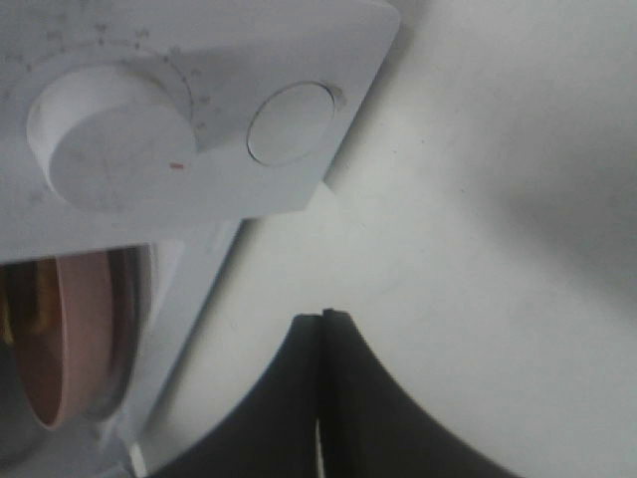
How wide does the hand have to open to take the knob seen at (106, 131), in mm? 33 millimetres or so.
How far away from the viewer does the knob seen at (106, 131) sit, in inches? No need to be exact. Maybe 5 inches.
